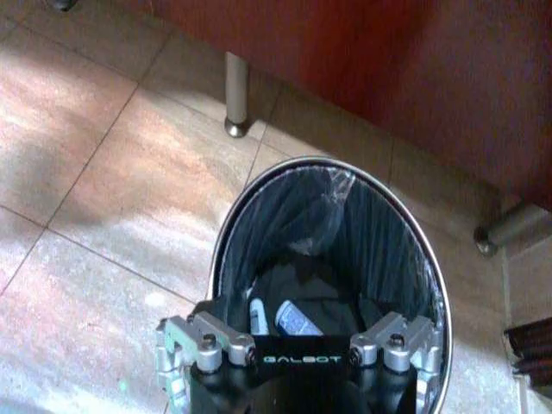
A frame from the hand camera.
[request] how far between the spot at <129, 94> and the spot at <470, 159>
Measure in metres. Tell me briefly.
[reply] Going straight from the spot at <129, 94> to the spot at <470, 159> covers 0.678 metres.
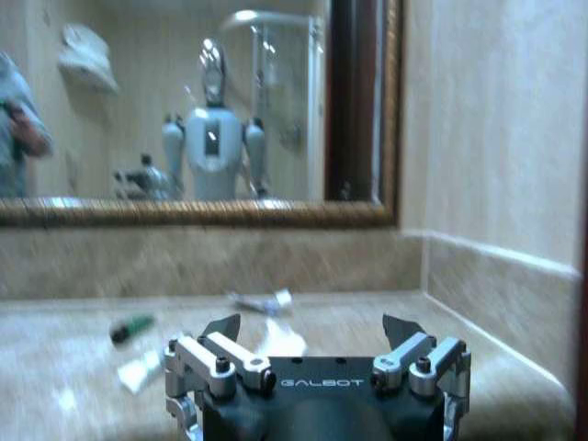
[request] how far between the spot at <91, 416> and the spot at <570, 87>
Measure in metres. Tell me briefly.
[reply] Going straight from the spot at <91, 416> to the spot at <570, 87> covers 0.730 metres.
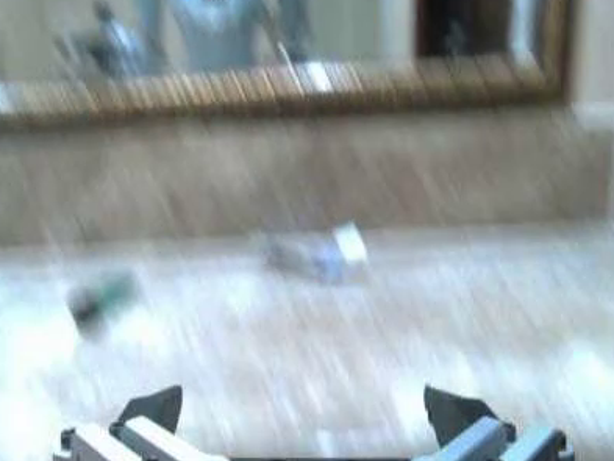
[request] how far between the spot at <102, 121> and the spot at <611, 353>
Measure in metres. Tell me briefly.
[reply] Going straight from the spot at <102, 121> to the spot at <611, 353> covers 0.617 metres.
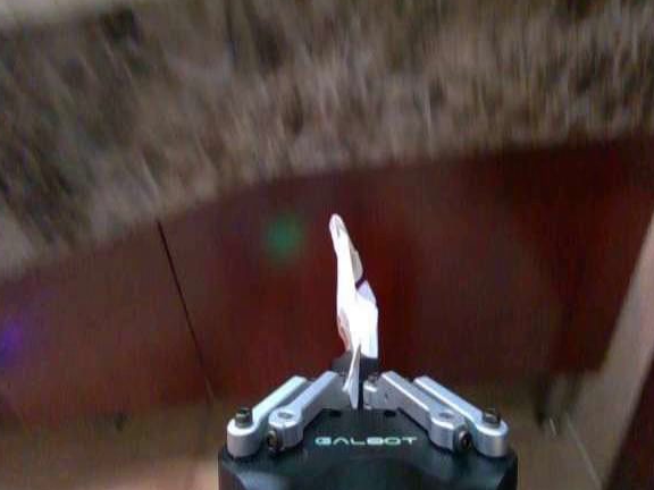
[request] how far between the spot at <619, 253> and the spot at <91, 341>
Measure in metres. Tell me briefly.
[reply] Going straight from the spot at <619, 253> to the spot at <91, 341> covers 0.897 metres.
